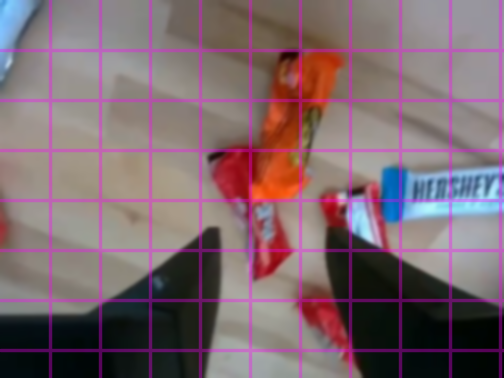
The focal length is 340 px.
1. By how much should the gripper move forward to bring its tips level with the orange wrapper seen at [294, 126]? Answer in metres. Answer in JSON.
{"value_m": 0.075}
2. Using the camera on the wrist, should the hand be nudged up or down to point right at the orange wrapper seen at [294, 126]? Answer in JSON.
{"value": "up"}
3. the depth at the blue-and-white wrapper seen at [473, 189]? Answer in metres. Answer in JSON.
{"value_m": 0.191}
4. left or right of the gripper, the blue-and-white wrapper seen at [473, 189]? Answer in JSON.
{"value": "right"}
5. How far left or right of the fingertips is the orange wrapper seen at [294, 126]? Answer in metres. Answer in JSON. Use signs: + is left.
{"left_m": -0.011}
